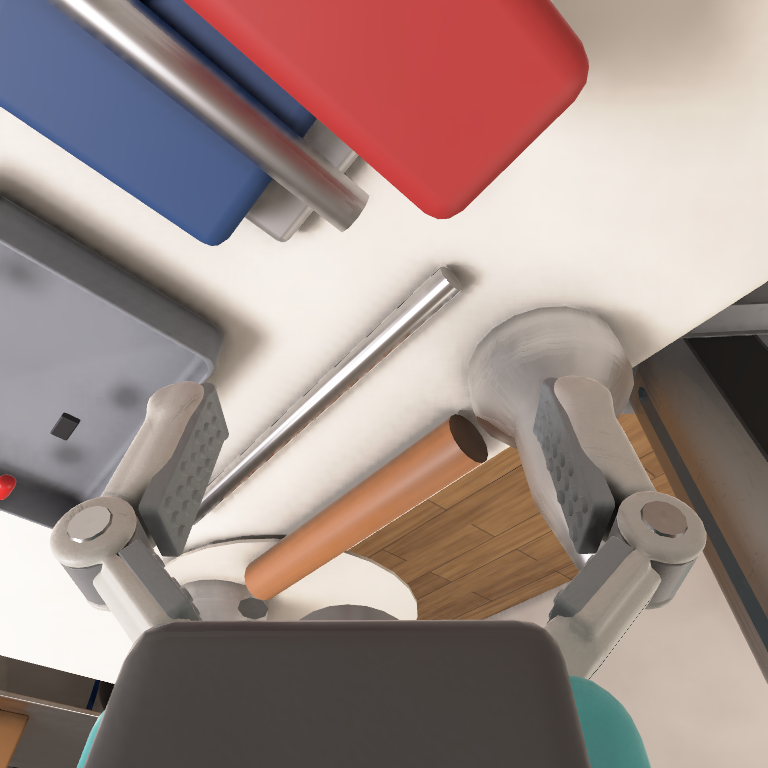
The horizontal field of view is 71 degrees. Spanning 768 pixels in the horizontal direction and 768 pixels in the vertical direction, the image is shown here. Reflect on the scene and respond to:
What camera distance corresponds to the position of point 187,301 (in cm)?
29.2

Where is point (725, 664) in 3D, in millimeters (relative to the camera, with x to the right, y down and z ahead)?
(1086, 892, 1695)

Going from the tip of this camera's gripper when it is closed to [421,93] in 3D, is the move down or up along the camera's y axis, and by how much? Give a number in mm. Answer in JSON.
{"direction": "up", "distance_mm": 67}

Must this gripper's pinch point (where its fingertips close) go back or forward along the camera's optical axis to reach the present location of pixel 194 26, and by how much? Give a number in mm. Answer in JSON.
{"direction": "forward", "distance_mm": 47}

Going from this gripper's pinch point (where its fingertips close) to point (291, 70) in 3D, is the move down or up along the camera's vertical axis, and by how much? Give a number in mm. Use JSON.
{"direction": "up", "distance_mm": 70}

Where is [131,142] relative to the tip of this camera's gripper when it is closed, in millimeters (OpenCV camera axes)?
(-89, -91, 70)

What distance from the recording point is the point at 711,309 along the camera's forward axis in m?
0.294

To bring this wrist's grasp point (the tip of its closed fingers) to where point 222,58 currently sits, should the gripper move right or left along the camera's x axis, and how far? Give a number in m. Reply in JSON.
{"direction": "left", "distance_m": 0.051}

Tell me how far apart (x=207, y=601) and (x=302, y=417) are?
0.240 metres

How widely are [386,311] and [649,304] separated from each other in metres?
0.144

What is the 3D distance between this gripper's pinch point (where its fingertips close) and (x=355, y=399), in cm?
22.1

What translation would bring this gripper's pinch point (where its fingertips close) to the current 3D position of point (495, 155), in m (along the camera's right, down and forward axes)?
(0.027, -0.057, 0.003)

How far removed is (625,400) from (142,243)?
0.268m

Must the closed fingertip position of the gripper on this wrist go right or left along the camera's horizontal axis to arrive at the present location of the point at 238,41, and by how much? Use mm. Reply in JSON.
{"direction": "left", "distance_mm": 29}

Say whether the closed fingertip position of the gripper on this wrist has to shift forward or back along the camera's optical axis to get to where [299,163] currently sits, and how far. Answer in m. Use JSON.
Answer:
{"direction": "forward", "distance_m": 0.066}

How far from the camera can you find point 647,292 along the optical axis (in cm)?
28.7

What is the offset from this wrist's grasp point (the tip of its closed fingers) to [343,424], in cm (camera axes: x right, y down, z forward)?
(-2.6, 2.3, 23.6)

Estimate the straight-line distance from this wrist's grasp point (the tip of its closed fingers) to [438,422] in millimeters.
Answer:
239

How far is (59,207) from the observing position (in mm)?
256

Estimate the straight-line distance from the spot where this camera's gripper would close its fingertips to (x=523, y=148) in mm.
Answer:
69
